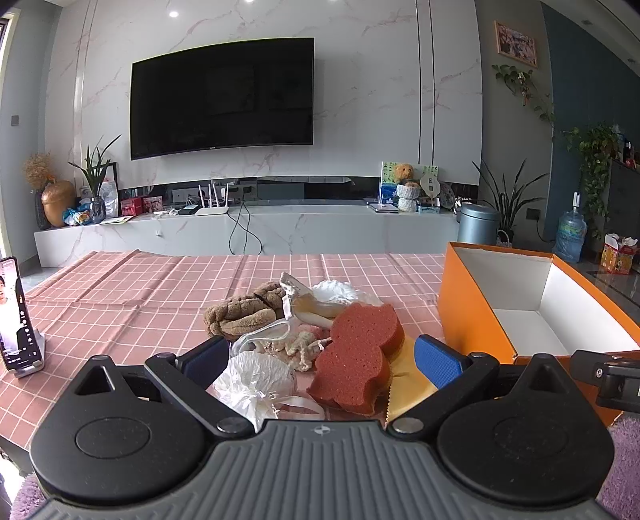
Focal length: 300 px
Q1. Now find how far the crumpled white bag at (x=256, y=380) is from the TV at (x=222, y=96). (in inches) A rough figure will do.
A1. 69

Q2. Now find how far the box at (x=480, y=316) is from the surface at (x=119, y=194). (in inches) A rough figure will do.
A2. 90

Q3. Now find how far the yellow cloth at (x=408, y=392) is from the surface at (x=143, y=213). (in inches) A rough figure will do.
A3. 80

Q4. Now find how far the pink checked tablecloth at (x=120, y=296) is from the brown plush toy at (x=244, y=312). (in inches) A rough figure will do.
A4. 13

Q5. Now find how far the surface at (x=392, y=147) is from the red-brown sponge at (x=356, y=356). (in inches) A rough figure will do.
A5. 69

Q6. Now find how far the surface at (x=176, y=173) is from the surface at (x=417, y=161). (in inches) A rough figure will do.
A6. 62

